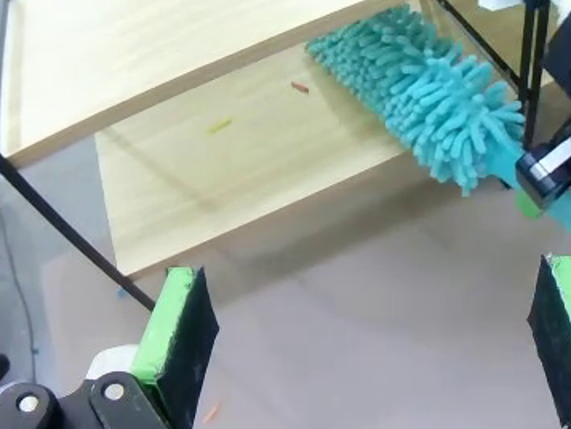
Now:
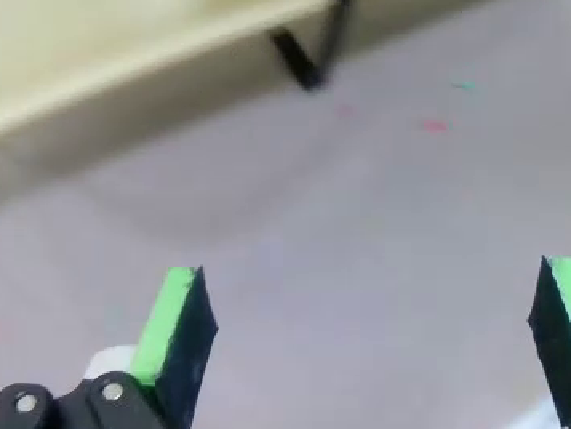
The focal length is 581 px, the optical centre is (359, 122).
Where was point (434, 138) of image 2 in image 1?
out of view
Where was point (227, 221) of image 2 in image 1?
[432, 315]
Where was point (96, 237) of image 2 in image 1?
[307, 332]
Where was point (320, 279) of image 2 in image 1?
[520, 367]
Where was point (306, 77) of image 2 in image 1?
hidden
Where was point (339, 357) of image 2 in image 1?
out of view
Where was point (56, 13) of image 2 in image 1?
[261, 132]
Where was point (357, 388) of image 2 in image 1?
out of view
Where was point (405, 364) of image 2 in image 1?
out of view
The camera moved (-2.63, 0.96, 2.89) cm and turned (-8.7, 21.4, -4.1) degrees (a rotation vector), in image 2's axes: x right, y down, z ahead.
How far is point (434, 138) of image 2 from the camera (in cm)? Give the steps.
Match in image 1: out of view, so can't triangulate
Depth ≈ 65.1 cm
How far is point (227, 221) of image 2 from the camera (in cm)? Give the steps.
Match in image 1: (432, 315)
Lens distortion: too large to triangulate
Depth ≈ 55.3 cm
